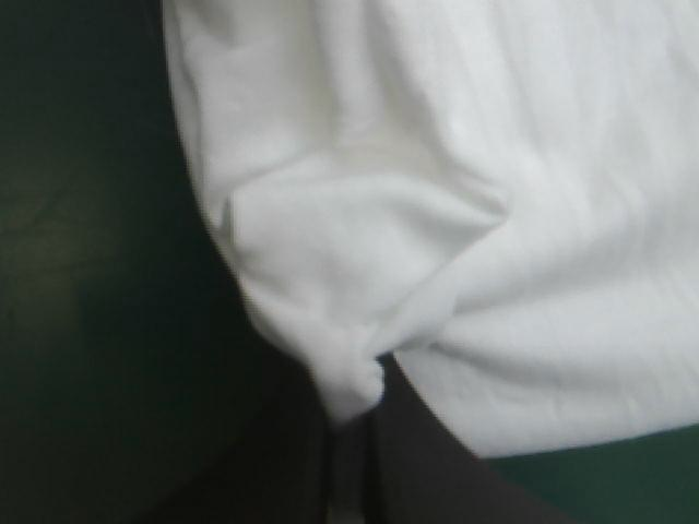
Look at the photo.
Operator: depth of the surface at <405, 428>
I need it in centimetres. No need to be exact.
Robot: The camera is 8 centimetres from the surface at <405, 428>.
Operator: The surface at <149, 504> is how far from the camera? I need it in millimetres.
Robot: Roughly 116 millimetres from the viewpoint.
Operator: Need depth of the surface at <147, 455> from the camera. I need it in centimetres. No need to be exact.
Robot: Around 11 centimetres.
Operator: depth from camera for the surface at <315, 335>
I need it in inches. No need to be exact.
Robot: Close to 4 inches.
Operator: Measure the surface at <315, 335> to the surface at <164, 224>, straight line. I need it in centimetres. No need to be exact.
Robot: That's roughly 4 centimetres.
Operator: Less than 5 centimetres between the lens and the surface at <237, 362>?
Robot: Nope.
